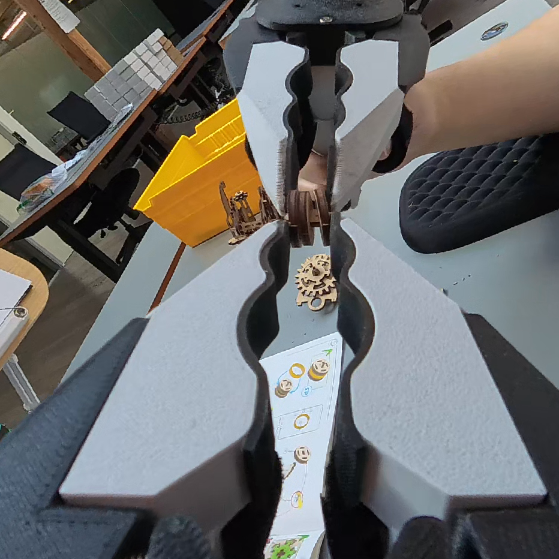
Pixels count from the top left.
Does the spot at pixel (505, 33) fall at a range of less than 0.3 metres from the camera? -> No
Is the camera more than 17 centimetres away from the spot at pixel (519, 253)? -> Yes
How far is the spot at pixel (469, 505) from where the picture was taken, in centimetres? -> 6.2 centimetres
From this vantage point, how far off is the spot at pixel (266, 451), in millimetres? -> 80 millimetres
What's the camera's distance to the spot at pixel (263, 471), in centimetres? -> 7.7 centimetres
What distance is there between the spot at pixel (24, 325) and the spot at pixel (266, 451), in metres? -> 0.530 metres
